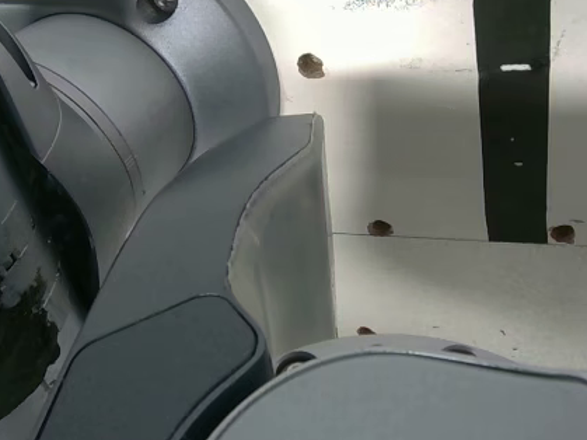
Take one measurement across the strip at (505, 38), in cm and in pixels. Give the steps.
Actual size ~ 2.0 cm
Edge pixels: (475, 38), (549, 38)
Size in pixels = 549 - 475 = 74 px
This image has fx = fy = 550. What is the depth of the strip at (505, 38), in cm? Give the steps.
Depth = focal length * actual size / size in pixels = 550 * 2.0 / 74 = 14.9 cm
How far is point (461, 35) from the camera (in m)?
0.16
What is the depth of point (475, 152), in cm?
17.9
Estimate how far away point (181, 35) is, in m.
0.16
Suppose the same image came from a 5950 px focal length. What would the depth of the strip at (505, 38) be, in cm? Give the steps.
Depth = focal length * actual size / size in pixels = 5950 * 2.0 / 74 = 160.8 cm
